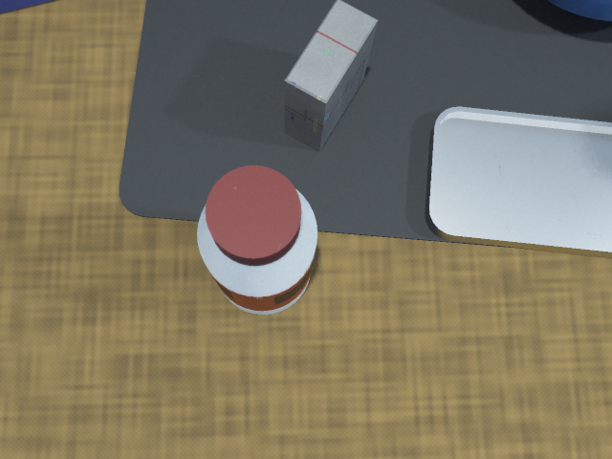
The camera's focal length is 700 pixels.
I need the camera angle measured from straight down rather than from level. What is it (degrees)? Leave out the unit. 13
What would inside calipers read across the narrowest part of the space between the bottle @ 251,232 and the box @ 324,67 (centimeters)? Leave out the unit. 4
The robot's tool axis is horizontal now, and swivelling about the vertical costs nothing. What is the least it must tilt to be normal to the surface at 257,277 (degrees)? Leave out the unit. 23
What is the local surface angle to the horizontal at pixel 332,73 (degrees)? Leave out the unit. 0
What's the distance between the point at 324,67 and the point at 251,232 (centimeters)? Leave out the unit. 9
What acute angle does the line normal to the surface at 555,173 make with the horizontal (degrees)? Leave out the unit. 90
